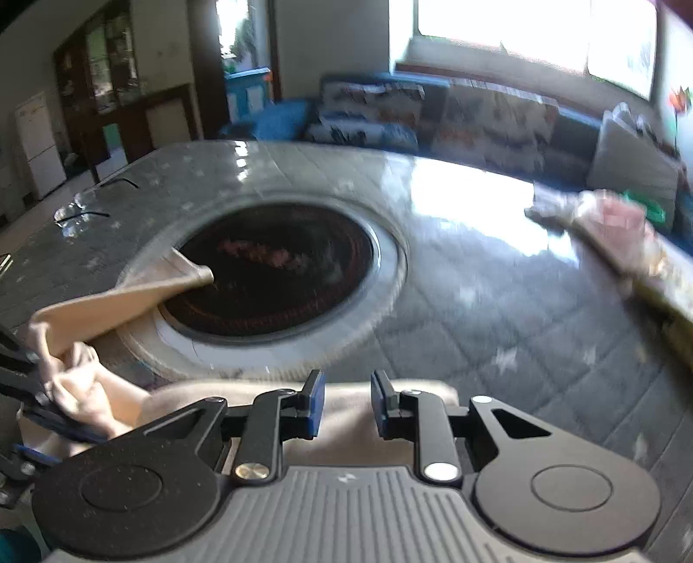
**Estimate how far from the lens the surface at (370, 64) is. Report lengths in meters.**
Its depth is about 1.585 meters.

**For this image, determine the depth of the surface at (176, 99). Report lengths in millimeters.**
Its depth is about 2101 millimeters.

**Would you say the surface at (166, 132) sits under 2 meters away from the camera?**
No

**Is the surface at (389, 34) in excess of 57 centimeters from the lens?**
Yes

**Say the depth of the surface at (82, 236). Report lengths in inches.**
15.1 inches or so.

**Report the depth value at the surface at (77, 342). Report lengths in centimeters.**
Approximately 21.5 centimeters.

